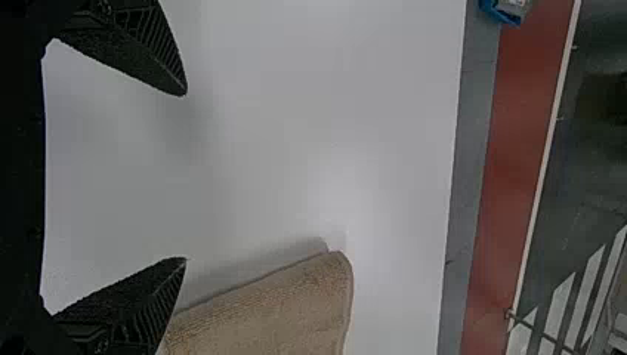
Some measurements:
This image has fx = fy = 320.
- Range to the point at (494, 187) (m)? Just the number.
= 2.174
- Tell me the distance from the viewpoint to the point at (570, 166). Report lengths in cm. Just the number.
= 287.3
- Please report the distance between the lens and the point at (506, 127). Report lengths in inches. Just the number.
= 81.3
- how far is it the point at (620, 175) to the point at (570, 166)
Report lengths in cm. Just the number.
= 174.5
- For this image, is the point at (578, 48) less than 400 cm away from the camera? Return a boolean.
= true
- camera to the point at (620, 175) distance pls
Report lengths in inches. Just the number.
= 152.7
